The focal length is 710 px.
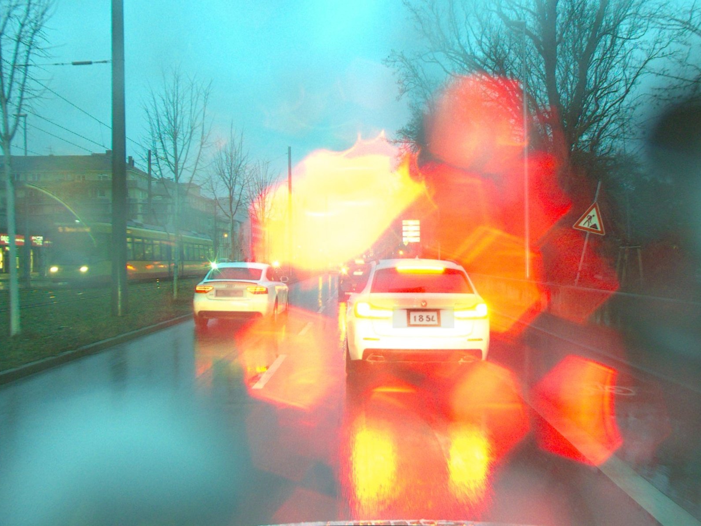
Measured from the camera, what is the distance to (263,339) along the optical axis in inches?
582

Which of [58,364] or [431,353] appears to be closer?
[431,353]

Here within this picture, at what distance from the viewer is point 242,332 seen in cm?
1465

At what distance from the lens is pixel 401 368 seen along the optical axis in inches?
318

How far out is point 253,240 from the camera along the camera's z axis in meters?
14.8

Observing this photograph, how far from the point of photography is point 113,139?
55.2ft

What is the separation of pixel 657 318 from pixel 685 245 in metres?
5.78

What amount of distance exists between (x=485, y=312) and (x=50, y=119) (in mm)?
8561

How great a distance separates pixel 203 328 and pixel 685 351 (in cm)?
906

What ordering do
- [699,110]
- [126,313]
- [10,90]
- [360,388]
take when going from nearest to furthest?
1. [360,388]
2. [10,90]
3. [699,110]
4. [126,313]

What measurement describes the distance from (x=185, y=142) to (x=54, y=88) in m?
9.87

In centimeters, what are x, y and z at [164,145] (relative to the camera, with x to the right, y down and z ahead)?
(-561, -336, 2146)

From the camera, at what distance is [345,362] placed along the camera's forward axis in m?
8.22

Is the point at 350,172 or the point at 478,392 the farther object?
the point at 350,172

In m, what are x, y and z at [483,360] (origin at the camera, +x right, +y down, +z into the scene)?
(1.53, 1.07, 8.13)

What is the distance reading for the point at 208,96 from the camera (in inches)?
868

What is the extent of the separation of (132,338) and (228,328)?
219cm

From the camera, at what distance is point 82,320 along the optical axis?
53.8 ft

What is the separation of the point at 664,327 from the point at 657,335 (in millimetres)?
374

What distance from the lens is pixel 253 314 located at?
1474 cm

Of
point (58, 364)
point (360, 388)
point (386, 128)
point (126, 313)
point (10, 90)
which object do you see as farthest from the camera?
point (386, 128)

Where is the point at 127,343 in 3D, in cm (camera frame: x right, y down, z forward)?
(-389, 133, 1248)
